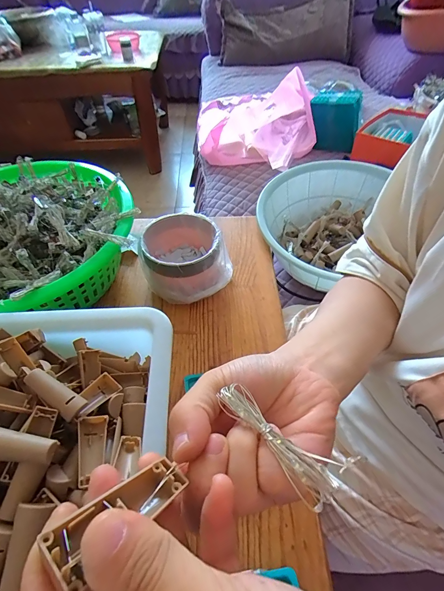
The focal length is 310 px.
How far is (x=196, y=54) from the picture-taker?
83.05 inches

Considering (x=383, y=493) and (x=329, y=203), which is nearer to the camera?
(x=383, y=493)

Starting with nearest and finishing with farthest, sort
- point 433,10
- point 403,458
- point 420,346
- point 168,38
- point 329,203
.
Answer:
point 420,346, point 403,458, point 329,203, point 433,10, point 168,38

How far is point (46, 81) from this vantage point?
4.416 ft

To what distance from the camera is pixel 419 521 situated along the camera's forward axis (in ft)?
0.96

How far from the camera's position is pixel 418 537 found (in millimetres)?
291

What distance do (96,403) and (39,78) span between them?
1.65 metres

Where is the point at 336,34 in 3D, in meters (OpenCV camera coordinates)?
(0.504, -1.152, 1.445)

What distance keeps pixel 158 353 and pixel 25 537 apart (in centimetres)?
15.8

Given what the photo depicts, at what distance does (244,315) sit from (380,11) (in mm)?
1784

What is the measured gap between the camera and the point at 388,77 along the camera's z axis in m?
1.30

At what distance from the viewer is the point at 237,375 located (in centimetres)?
16.1

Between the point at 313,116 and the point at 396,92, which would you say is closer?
the point at 313,116

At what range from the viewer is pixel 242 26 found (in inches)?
56.60

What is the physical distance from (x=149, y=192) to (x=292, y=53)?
35.39 inches

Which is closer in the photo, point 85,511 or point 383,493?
point 85,511

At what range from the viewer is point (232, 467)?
4.96 inches

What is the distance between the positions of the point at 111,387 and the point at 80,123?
1.82 metres

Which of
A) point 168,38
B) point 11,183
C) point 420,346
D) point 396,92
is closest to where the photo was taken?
point 420,346

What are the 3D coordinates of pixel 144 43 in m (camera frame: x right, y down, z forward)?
(-0.374, -1.199, 1.534)

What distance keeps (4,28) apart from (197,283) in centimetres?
179.2

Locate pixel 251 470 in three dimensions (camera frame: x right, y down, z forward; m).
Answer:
(0.012, 0.074, 0.126)

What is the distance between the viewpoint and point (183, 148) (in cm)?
197.2
